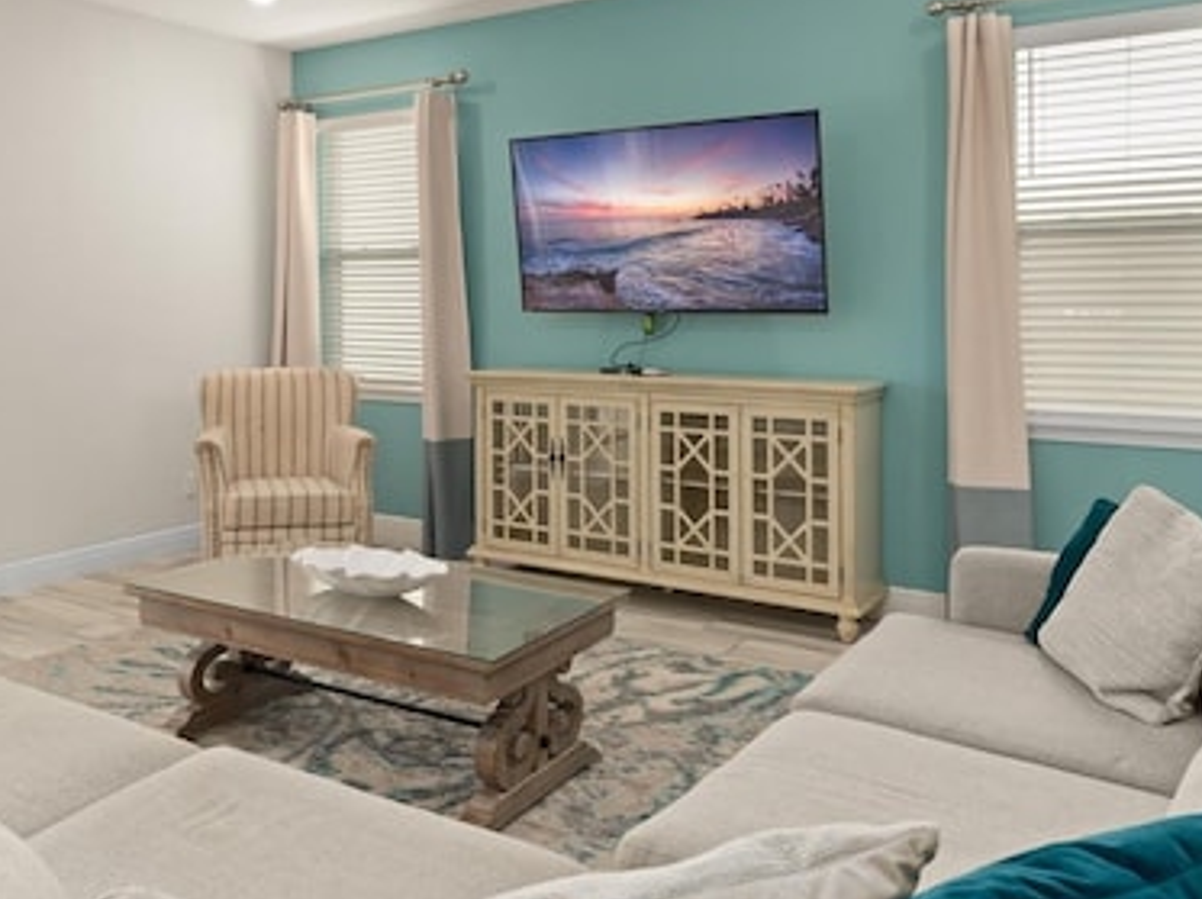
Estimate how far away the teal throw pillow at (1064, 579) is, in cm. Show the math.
Endpoints: (1108, 498), (1025, 638)
Real span ≈ 36.9 cm
Apparent span = sqrt((1108 - 1025)^2 + (638 - 498)^2) = 163 px
Focal length ≈ 1110 px
Distance from the camera = focal length * real span / apparent span = 1110 * 36.9 / 163 = 251.3 cm
